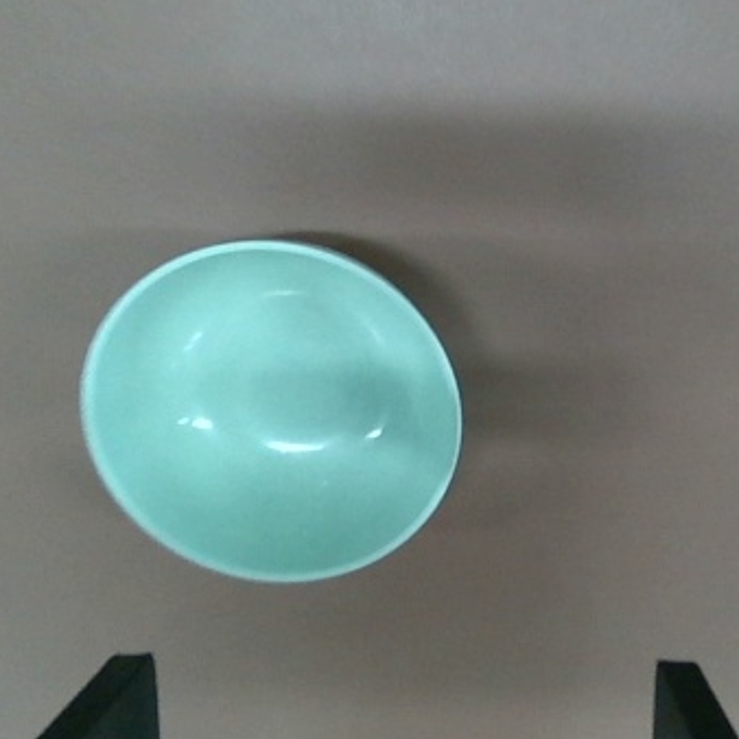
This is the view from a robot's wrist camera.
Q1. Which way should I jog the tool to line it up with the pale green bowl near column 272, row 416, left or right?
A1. Relative to the gripper, the pale green bowl near column 272, row 416 is on the left.

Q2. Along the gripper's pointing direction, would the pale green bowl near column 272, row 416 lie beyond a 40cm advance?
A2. No

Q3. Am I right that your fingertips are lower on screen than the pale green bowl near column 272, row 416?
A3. Yes.

